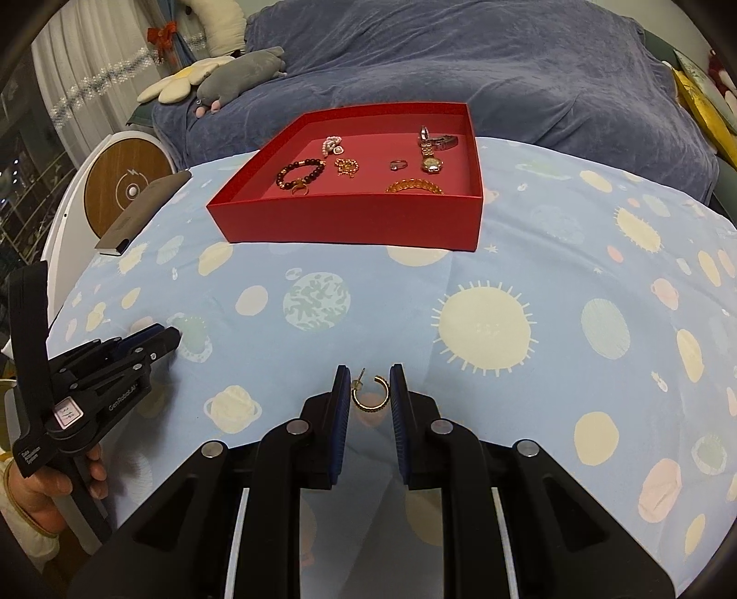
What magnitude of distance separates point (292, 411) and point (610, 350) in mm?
211

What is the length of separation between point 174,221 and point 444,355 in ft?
1.31

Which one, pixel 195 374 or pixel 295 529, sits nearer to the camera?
pixel 295 529

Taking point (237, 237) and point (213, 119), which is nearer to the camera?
point (237, 237)

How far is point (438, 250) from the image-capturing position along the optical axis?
0.21 meters

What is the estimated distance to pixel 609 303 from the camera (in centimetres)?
15.5

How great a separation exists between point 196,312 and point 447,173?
0.923 feet

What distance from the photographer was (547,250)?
0.19 m

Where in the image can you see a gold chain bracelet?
[413,186]

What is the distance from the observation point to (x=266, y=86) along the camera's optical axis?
81.3cm

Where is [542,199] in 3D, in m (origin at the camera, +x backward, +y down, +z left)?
(-0.227, -0.097, -0.169)

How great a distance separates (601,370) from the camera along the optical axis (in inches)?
5.18

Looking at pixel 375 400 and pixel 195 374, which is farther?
pixel 195 374

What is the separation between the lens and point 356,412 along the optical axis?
15.1 cm

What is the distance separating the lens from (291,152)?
347mm

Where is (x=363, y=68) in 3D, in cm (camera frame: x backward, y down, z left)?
(-77.4, -83.2, 2.1)

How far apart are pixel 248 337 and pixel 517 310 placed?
0.617ft

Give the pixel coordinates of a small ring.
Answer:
(398,164)

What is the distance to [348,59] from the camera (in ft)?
2.77

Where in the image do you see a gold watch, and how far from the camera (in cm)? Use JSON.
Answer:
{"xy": [432, 164], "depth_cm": 27.5}
